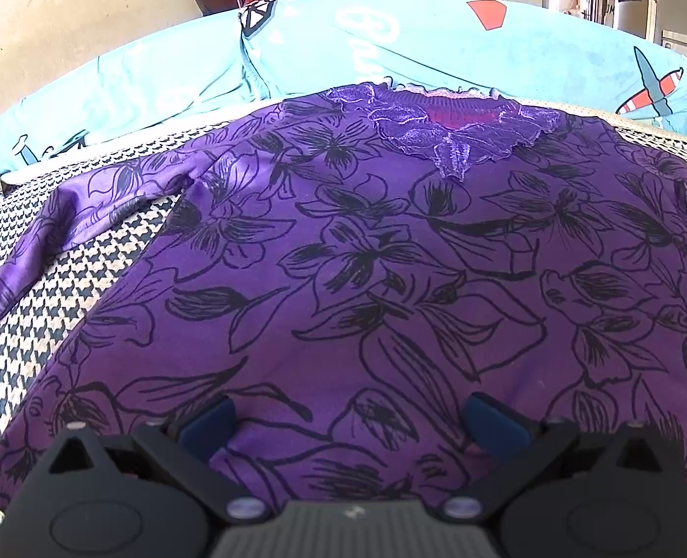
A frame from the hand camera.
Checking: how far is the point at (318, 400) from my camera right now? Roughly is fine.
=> approx. 14 cm
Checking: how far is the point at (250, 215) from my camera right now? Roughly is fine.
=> approx. 26 cm
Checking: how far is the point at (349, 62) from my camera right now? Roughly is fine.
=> approx. 43 cm
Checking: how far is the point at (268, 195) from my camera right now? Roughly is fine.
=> approx. 28 cm
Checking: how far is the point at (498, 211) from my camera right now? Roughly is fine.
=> approx. 24 cm
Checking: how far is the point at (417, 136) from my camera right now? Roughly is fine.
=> approx. 32 cm
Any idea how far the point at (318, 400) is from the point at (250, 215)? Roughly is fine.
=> approx. 16 cm
